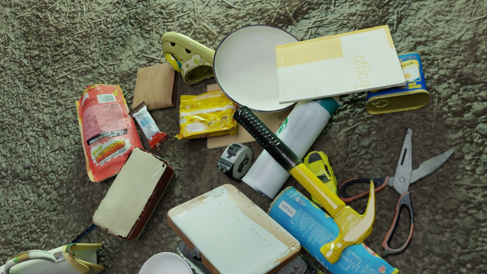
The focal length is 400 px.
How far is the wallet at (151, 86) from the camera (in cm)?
89.9
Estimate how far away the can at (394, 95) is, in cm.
70.3
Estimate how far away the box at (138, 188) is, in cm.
77.7
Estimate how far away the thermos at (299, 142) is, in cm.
71.6
